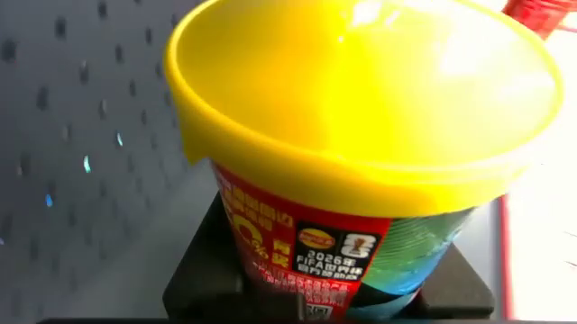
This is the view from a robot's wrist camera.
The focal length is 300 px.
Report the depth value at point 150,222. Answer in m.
0.247 metres
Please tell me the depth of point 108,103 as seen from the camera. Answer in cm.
18.0 centimetres
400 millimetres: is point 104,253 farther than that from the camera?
no
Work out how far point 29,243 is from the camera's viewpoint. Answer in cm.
16.8 centimetres
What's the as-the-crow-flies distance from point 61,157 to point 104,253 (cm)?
9.0 centimetres
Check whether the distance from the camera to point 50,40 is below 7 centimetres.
no
